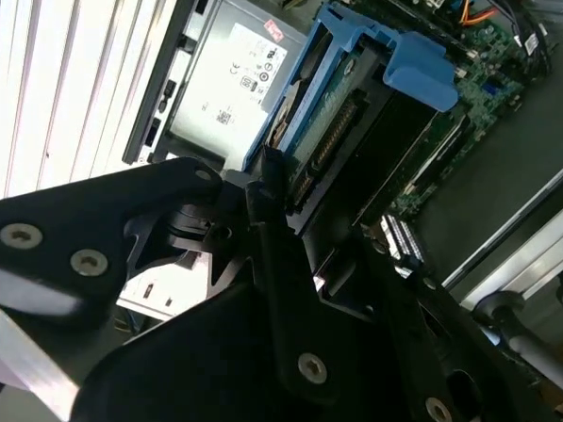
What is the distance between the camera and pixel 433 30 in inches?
14.76

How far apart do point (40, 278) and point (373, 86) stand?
0.312 feet

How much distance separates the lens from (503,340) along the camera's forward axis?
640mm

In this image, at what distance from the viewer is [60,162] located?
1.657ft

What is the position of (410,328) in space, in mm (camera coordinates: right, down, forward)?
(30, 27, 86)

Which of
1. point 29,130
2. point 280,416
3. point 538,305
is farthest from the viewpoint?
point 538,305

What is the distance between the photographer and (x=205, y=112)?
0.302 metres

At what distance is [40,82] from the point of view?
0.447 m

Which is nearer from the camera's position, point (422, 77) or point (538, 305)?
point (422, 77)

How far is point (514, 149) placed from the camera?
397mm

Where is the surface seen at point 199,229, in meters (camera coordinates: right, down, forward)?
(-0.024, 0.005, 0.109)

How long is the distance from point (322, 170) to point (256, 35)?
7.49 inches

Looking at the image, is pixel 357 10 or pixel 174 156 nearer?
pixel 174 156

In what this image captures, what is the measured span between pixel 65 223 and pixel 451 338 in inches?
3.85

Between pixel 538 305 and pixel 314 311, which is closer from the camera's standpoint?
pixel 314 311

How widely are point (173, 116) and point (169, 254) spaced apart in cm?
22.7

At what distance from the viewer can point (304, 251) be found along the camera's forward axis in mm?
96

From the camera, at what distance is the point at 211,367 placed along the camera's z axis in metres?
0.064

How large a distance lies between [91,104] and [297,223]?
1.419ft

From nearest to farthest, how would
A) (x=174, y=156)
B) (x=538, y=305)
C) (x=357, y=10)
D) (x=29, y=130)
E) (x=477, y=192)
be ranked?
(x=174, y=156)
(x=357, y=10)
(x=477, y=192)
(x=29, y=130)
(x=538, y=305)

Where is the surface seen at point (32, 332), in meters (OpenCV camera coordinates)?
(-0.041, 0.020, 0.061)

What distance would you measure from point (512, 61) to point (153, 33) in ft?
1.312

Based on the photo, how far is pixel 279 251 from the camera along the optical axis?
9.0cm
